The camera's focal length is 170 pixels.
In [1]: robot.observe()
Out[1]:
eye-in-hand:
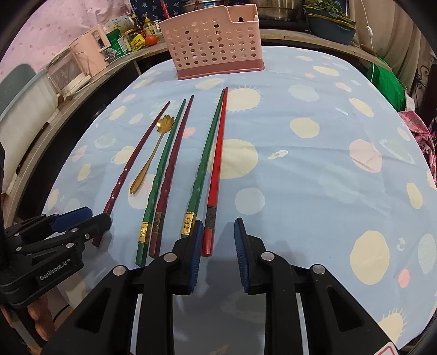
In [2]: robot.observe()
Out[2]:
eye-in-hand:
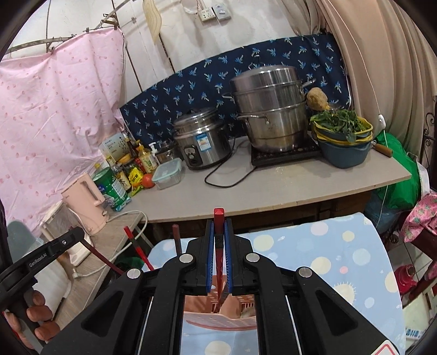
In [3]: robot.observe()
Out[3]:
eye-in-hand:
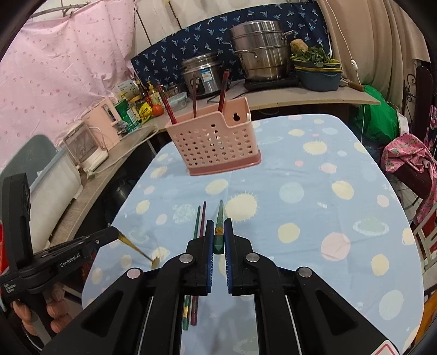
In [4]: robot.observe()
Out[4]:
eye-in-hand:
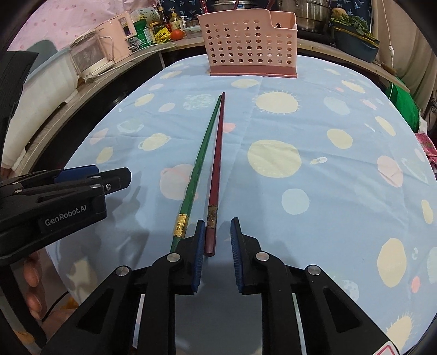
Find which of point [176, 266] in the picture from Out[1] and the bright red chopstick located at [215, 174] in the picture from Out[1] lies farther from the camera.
Farther: the bright red chopstick located at [215, 174] in the picture from Out[1]
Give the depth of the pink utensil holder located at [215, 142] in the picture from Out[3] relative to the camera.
The pink utensil holder located at [215, 142] in the picture from Out[3] sits about 35.5 centimetres away.
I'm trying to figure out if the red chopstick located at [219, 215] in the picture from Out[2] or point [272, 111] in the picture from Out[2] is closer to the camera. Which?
That's the red chopstick located at [219, 215] in the picture from Out[2].
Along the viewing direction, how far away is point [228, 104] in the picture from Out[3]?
Roughly 34.9 centimetres from the viewpoint.
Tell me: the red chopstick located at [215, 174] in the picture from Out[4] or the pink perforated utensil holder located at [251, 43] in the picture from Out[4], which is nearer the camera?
Closer: the red chopstick
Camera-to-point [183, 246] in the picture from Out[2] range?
Somewhere near 48.5 centimetres.
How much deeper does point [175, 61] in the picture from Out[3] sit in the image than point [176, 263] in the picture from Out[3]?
90.8 centimetres behind.
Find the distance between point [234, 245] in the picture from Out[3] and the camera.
Depth: 8.8 centimetres.
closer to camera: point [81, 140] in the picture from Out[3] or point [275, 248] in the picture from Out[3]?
Point [275, 248] in the picture from Out[3], I think.
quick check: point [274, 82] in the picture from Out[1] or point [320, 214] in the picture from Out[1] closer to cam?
Point [320, 214] in the picture from Out[1], it seems.
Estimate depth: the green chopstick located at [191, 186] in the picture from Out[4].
The green chopstick located at [191, 186] in the picture from Out[4] sits about 15.2 centimetres away.
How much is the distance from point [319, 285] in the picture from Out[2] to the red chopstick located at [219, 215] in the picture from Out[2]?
My estimate is 7.6 centimetres.
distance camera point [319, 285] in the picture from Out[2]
Depth: 5.2 centimetres.
